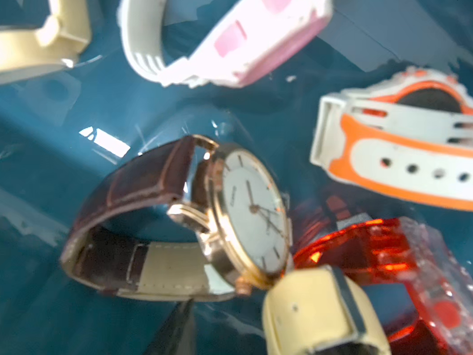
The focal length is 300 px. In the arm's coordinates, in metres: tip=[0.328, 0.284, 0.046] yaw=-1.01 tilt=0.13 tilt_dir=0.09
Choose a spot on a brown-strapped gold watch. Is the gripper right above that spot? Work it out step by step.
Brown-strapped gold watch: pixel (196, 218)
Going straight down, the gripper lands at: (248, 257)
Gap right in the picture ≈ -0.014 m
Gap up in the picture ≈ 0.041 m
Picture right, in the arm's axes = (cos(yaw), sin(yaw)) = (cos(-1.01), sin(-1.01)) = (0.532, -0.847)
Picture up, in the arm's axes = (-sin(yaw), cos(yaw)) = (0.847, 0.532)
Move = gap right × picture right + gap up × picture up = -0.014 × (0.532, -0.847) + 0.041 × (0.847, 0.532) = (0.027, 0.034) m
Goal = tip + move = (0.328, 0.284) + (0.027, 0.034) = (0.355, 0.318) m
Distance to move = √(0.027² + 0.034²) = 0.043 m
Lined up (within 0.02 m)? 0.043 ≥ 0.02, so no
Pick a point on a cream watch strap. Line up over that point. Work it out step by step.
Cream watch strap: pixel (313, 311)
Going straight down, the gripper lands at: (248, 257)
Gap right in the picture ≈ 0.013 m
Gap up in the picture ≈ 0.024 m, ignoring height (the point only appears below the landing spot because of the viewpoint)
Picture right, in the arm's axes = (cos(yaw), sin(yaw)) = (cos(-1.01), sin(-1.01)) = (0.532, -0.847)
Picture up, in the arm's axes = (-sin(yaw), cos(yaw)) = (0.847, 0.532)
Move = gap right × picture right + gap up × picture up = 0.013 × (0.532, -0.847) + 0.024 × (0.847, 0.532) = (0.027, 0.002) m
Goal = tip + move = (0.328, 0.284) + (0.027, 0.002) = (0.355, 0.286) m
Distance to move = √(0.027² + 0.002²) = 0.027 m
Already lined up (within 0.02 m)? 0.027 ≥ 0.02, so no
